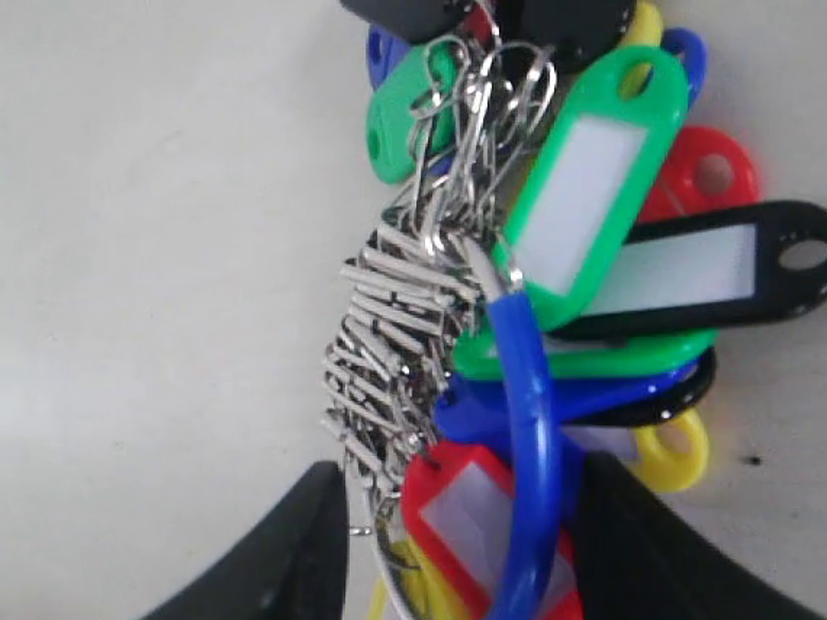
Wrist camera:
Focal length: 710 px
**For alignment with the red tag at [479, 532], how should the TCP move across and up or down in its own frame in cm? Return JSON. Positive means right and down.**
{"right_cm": 0.3, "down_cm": 0.4}

